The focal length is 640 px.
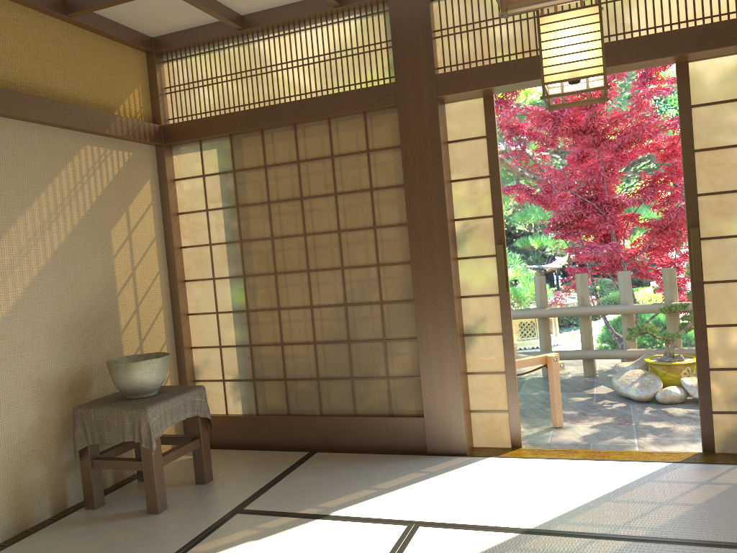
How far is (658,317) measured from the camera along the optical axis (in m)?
9.46

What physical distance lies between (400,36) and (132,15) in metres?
1.77

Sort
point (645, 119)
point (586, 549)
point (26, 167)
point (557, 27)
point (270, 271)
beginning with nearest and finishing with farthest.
point (557, 27) < point (586, 549) < point (26, 167) < point (270, 271) < point (645, 119)

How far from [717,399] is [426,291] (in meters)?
1.78

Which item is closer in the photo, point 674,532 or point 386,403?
point 674,532

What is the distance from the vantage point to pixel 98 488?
3.64 m

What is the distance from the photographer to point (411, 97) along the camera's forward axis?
13.0ft

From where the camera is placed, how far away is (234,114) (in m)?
4.41

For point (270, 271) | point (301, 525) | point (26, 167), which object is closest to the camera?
point (301, 525)

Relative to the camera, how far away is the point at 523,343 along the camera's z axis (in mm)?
9947

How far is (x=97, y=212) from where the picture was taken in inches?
160

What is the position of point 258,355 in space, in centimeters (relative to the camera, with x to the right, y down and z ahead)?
(-79, 56, 457)

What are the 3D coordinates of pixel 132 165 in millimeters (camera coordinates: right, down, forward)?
(-1631, -767, 4403)

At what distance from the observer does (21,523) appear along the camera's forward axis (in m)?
3.41

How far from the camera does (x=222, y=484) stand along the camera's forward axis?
3.85 metres

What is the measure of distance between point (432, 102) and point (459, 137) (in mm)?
307

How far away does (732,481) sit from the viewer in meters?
3.22

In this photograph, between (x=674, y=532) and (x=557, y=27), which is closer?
(x=557, y=27)

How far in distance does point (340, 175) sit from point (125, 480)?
242 centimetres

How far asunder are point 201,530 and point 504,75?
3.01 meters

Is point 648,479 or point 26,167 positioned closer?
point 648,479

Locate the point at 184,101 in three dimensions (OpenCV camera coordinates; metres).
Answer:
(-1.34, -1.27, 4.64)

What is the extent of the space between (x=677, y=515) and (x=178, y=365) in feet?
11.0
